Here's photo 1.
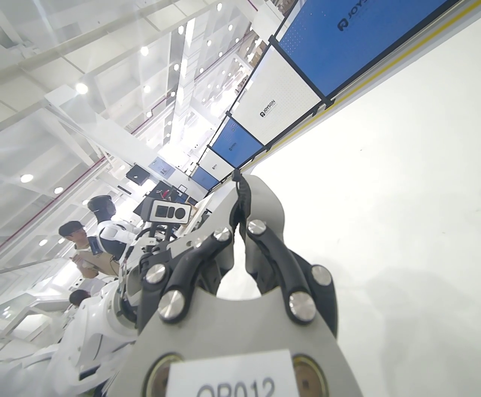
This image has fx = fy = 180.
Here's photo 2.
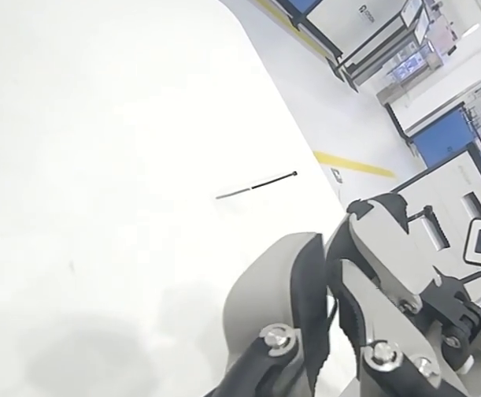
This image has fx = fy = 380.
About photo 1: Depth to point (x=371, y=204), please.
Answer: 0.22 metres.
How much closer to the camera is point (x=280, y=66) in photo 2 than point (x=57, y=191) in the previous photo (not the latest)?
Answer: 2.75 metres.
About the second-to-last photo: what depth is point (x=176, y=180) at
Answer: 5.72 metres.
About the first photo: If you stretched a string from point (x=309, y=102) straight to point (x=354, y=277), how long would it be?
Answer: 2.68 metres.
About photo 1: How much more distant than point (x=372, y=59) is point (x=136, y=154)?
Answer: 3.63 metres.
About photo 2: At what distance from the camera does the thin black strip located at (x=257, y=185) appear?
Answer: 0.41 metres.
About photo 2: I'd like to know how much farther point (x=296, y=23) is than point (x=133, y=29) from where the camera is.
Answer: 2.74 metres.
